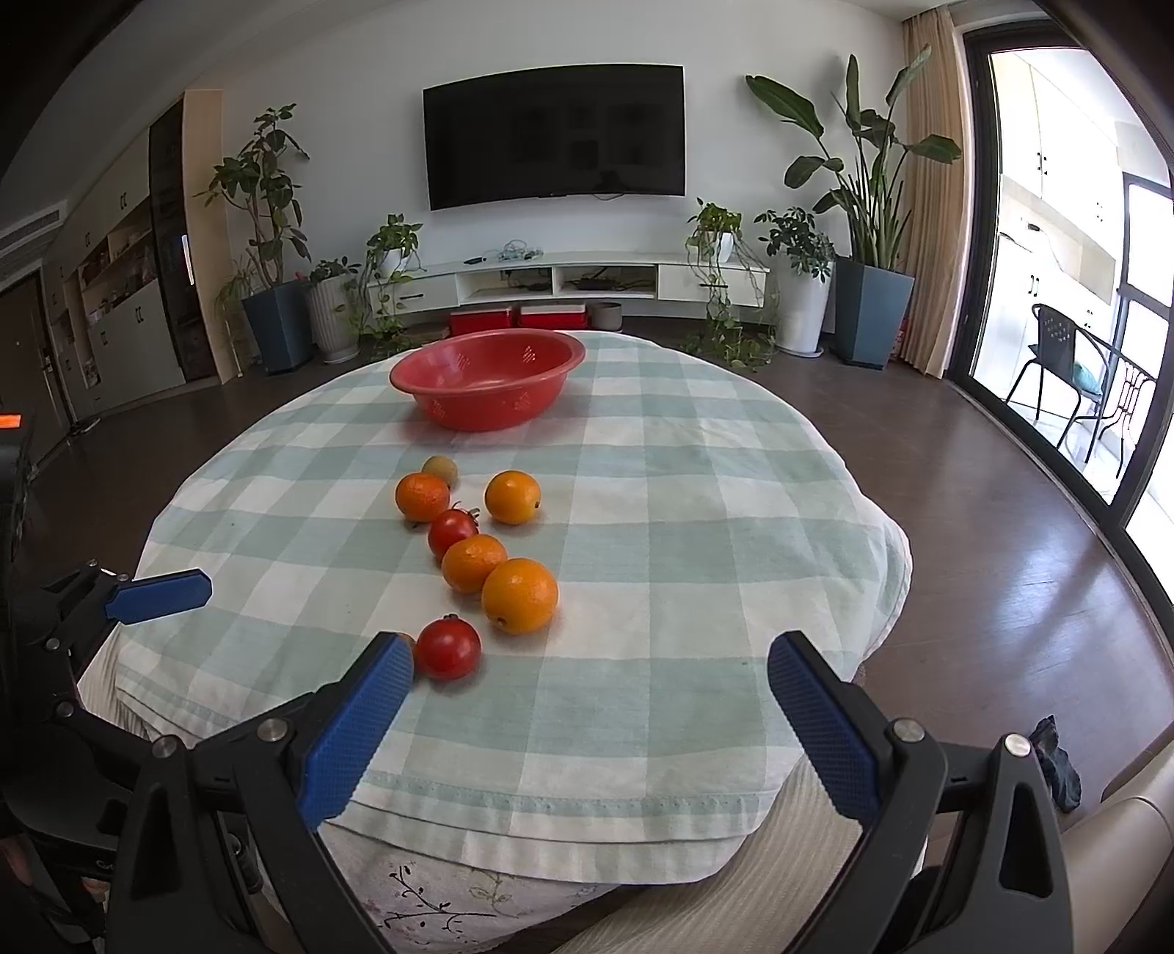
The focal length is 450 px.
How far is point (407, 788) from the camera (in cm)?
15.6
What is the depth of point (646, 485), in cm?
33.2
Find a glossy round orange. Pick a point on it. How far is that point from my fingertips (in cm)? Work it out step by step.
Where the fingertips would meet: at (592, 633), depth ≈ 12.9 cm
Glossy round orange: at (519, 594), depth ≈ 21.8 cm
Ahead = object depth - fingertip depth = 21.8 - 12.9 = 8.9 cm
Right of the fingertips ≈ -3.5 cm
Down from the fingertips ≈ 0.5 cm
Total distance = √(ahead² + right² + down²) = √(8.9² + (-3.5)² + 0.5²) = 9.6 cm
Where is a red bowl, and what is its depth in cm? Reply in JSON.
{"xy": [450, 376], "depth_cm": 48.3}
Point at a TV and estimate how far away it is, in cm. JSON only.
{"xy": [556, 130], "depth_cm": 165.9}
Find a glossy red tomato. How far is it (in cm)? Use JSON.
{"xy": [446, 647], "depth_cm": 19.7}
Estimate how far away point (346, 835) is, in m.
0.132
